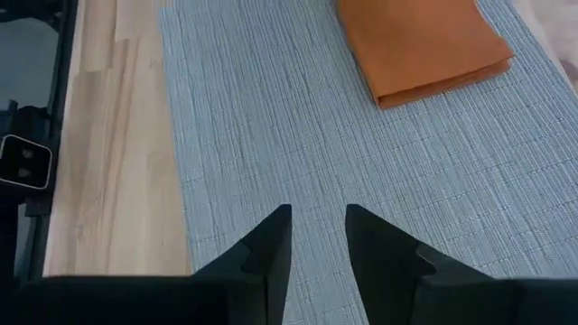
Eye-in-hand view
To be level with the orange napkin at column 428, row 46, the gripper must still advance 18.8 cm.
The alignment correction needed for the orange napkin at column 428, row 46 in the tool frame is 11.4 cm right and 6.3 cm up.
